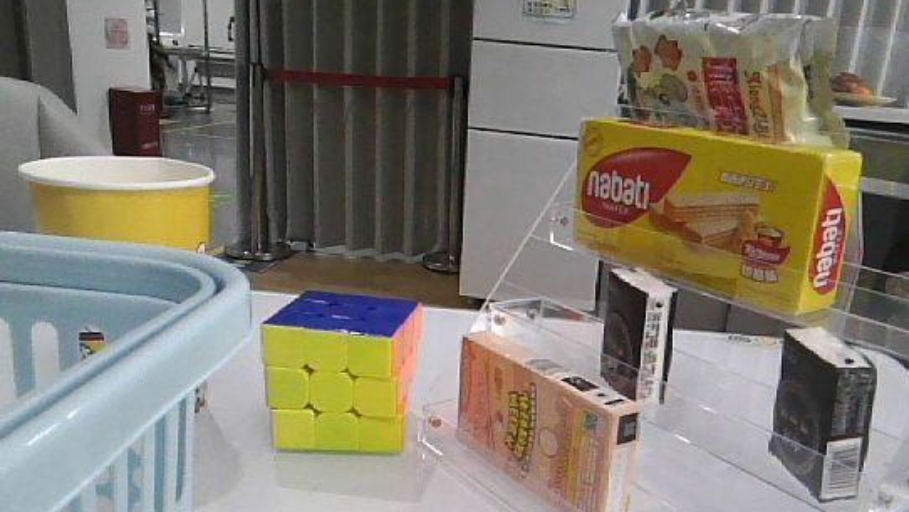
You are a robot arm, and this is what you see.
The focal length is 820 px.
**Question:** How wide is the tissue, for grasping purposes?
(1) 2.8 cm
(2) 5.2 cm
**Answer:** (2)

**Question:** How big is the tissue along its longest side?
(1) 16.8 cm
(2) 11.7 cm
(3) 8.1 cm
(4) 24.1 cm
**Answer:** (3)

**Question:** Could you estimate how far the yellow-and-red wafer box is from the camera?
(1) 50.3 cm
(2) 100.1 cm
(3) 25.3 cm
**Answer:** (1)

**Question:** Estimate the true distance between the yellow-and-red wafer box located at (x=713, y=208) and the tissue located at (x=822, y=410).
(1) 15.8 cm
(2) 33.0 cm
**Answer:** (1)

